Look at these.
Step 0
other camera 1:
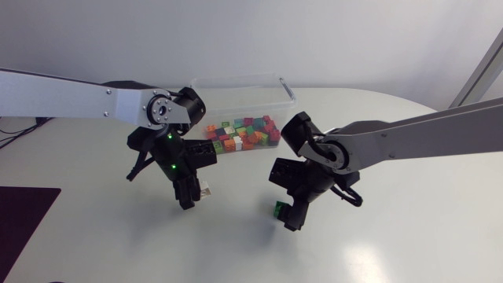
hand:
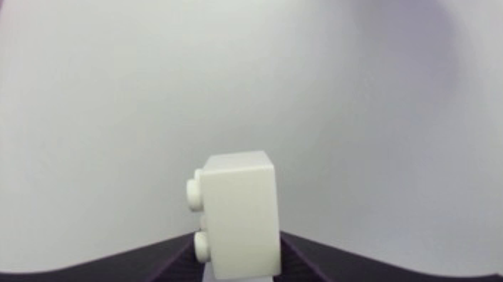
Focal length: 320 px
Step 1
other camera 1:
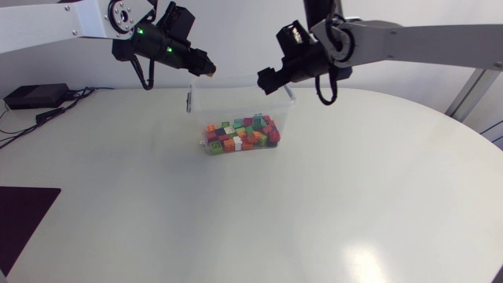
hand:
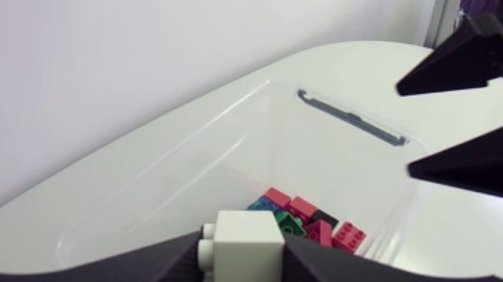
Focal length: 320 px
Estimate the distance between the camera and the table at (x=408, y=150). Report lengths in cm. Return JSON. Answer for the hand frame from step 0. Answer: {"result_cm": 17.2}
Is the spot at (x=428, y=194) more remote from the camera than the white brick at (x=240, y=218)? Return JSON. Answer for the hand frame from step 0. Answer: {"result": true}
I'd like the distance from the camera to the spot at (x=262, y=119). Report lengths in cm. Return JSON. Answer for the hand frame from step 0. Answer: {"result_cm": 16.8}
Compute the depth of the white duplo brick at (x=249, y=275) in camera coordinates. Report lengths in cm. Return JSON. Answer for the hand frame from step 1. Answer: {"result_cm": 8.7}
